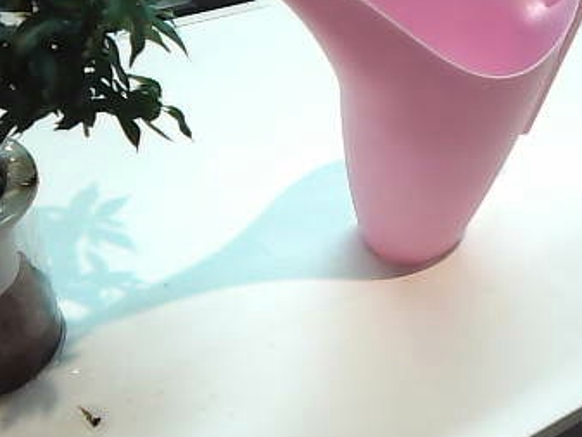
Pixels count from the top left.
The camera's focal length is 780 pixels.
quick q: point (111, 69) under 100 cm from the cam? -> Yep.
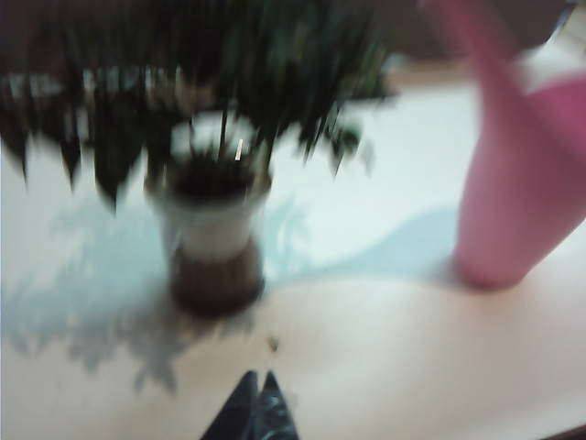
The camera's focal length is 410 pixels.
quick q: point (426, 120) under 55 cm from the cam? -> Nope.
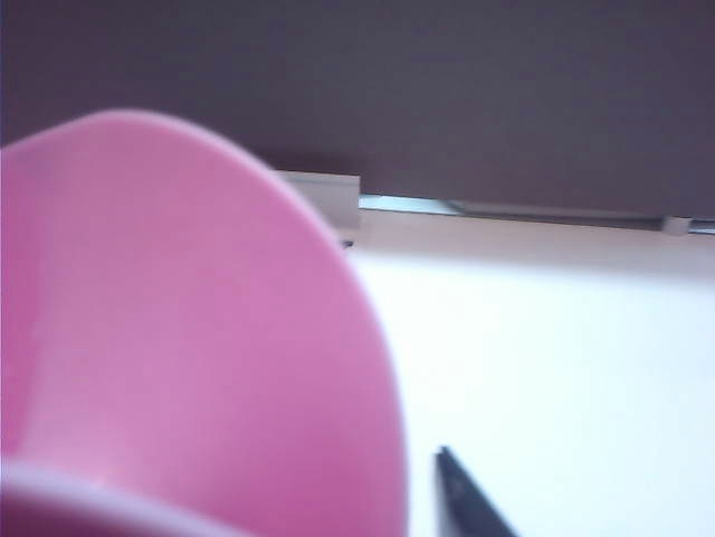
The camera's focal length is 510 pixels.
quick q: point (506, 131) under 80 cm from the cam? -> Yep.
